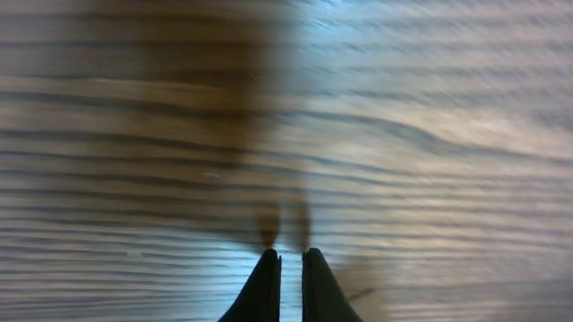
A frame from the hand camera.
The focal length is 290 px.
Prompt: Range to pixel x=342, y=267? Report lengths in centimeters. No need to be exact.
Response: approx. 11 cm

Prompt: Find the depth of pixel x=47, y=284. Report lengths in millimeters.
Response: approx. 94 mm

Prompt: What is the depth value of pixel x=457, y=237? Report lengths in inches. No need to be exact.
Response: approx. 4 in

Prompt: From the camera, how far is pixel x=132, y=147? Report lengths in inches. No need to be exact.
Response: approx. 3 in

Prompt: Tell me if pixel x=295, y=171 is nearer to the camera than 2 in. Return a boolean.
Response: false

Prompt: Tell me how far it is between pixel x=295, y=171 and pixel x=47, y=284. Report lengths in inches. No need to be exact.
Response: approx. 4 in

